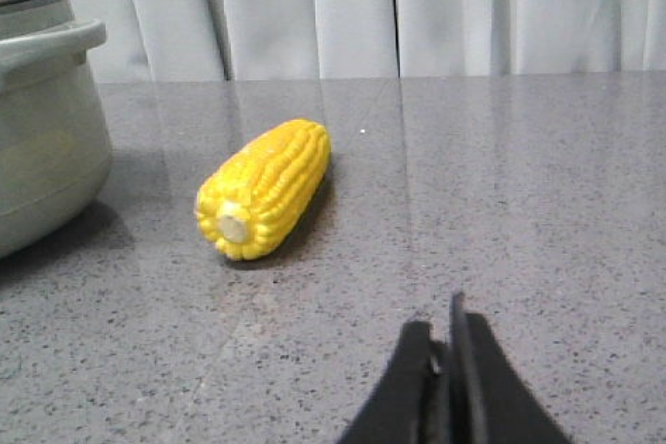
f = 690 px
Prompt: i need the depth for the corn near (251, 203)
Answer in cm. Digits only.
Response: 35.8

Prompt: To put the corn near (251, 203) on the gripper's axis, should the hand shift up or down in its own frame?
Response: down

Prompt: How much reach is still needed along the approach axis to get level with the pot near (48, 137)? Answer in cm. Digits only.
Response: 25.9

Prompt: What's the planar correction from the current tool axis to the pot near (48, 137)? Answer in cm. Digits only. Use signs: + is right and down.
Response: -21.1, 3.9

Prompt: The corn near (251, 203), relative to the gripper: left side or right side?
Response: left

